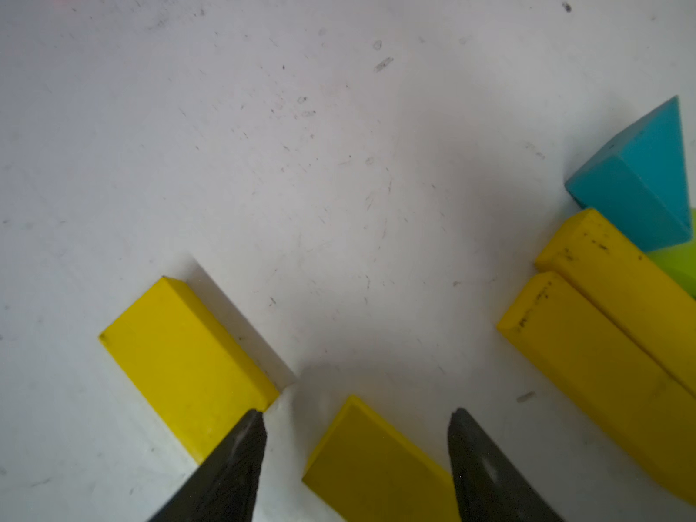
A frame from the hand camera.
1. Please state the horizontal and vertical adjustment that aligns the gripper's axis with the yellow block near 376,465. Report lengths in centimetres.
right: 0.6 and down: 1.9
